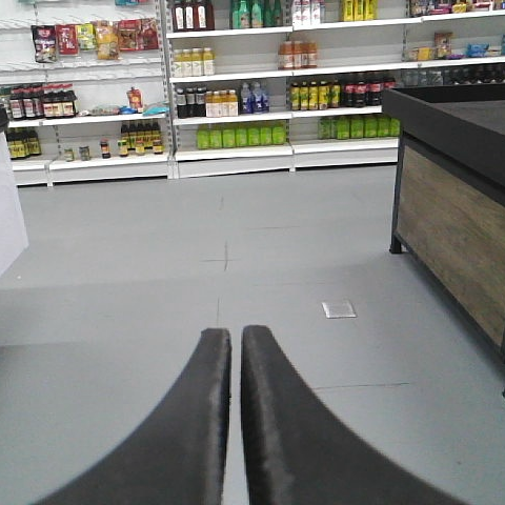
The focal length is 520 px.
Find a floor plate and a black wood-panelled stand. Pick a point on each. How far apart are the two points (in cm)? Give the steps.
Floor plate: pixel (339, 308), depth ≈ 202.3 cm
Black wood-panelled stand: pixel (455, 231), depth ≈ 176.2 cm
Gap across the image ≈ 44.6 cm
Depth gap = 202.3 - 176.2 = 26.1 cm
Total distance = √(gap across the image² + depth gap²) = √(44.6² + 26.1²) = 51.7 cm
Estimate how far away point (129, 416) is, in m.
1.520
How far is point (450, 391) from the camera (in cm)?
153.2
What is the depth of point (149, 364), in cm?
175.1
